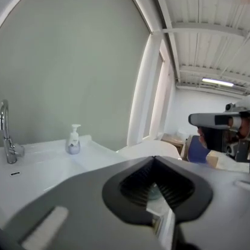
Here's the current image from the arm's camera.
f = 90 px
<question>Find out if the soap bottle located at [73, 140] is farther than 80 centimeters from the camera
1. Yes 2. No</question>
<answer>2.</answer>
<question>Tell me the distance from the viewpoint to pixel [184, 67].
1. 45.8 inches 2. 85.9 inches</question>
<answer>2.</answer>
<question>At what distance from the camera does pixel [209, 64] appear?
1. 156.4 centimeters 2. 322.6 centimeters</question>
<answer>1.</answer>
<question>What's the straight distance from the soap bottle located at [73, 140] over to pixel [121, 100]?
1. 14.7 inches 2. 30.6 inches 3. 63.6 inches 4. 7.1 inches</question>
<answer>2.</answer>
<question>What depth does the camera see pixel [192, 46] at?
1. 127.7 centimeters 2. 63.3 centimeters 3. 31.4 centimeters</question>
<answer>1.</answer>
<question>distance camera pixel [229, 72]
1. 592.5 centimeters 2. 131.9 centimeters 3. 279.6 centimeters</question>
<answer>2.</answer>
